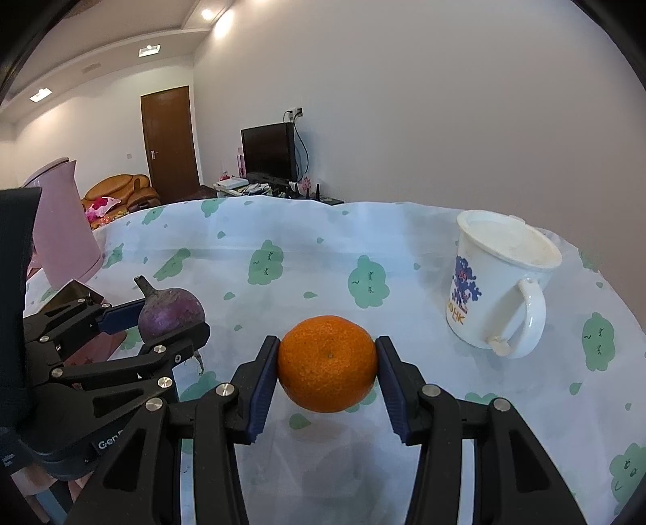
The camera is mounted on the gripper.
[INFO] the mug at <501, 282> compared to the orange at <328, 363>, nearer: The orange
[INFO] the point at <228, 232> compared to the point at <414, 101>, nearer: The point at <228, 232>
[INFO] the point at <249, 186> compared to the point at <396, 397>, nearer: The point at <396, 397>
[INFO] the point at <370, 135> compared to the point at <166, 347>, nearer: The point at <166, 347>
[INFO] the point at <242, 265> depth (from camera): 29.1 cm
